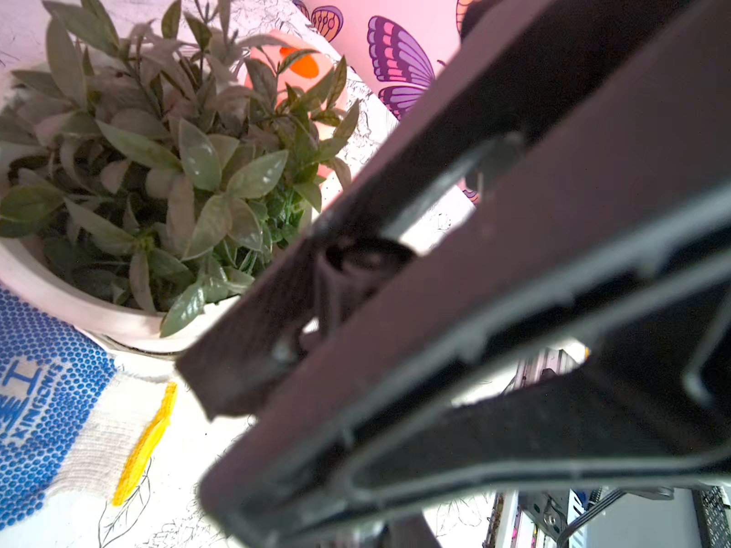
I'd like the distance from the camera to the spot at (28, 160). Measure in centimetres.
12.8 cm
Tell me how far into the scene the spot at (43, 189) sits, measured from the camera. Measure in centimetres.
11.4 cm
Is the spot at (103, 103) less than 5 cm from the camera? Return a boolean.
False
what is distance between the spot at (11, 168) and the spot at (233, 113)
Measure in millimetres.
104 mm
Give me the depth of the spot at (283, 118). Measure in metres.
0.152 m
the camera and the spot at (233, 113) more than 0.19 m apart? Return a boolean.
False
